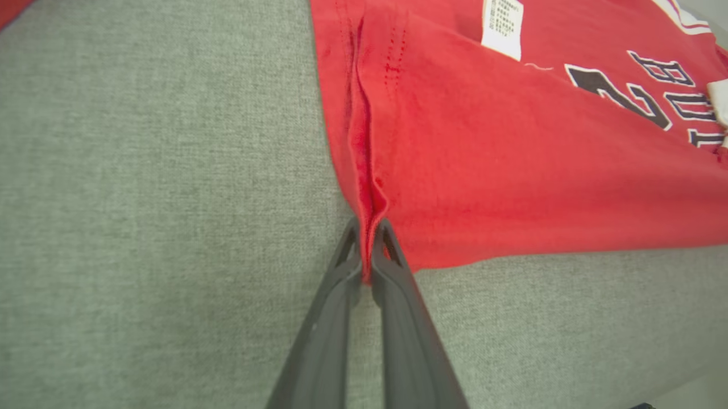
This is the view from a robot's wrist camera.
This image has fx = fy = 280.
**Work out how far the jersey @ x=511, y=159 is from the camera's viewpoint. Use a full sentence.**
The photo places the jersey @ x=511, y=159 at a depth of 12.3 cm.

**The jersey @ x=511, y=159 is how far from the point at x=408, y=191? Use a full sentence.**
A straight line from the point at x=408, y=191 to the jersey @ x=511, y=159 would be 5.3 cm long.

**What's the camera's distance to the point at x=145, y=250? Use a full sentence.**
The point at x=145, y=250 is at a depth of 8.4 cm.

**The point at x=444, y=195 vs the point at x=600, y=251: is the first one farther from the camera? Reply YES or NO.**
NO

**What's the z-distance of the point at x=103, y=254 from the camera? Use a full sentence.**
Looking through the camera, the point at x=103, y=254 is about 8.1 cm away.

